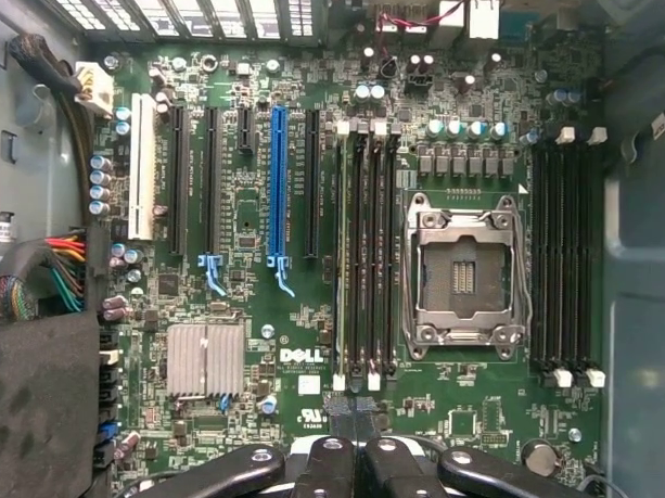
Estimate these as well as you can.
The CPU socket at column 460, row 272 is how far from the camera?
It's 26.9 cm away.

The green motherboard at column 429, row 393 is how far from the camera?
It's 27.0 cm away.

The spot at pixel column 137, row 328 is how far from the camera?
It's 26.4 cm away.

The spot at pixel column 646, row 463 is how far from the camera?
It's 24.0 cm away.

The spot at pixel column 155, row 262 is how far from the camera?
It's 26.5 cm away.

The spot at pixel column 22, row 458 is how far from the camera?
It's 17.8 cm away.

